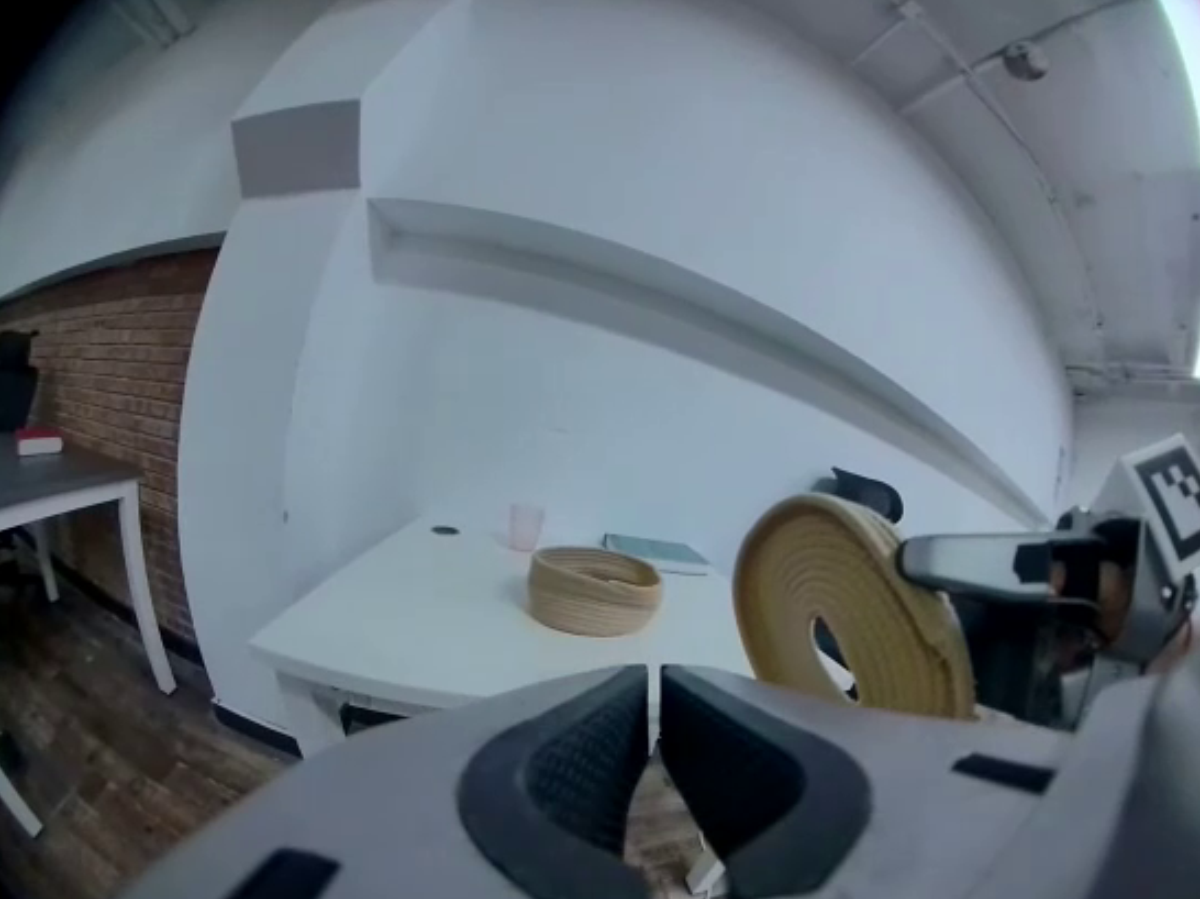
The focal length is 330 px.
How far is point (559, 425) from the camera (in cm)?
81.4
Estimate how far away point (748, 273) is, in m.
0.725
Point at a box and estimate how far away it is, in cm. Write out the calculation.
Location: (594, 585)
Edge pixels: (528, 591), (660, 591)
Size in pixels = 660 - 528 = 132 px
Real size ≈ 18.7 cm
Depth = focal length * real size / size in pixels = 330 * 18.7 / 132 = 46.8 cm
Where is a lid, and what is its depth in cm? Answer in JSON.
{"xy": [856, 603], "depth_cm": 17.5}
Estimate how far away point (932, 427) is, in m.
1.183
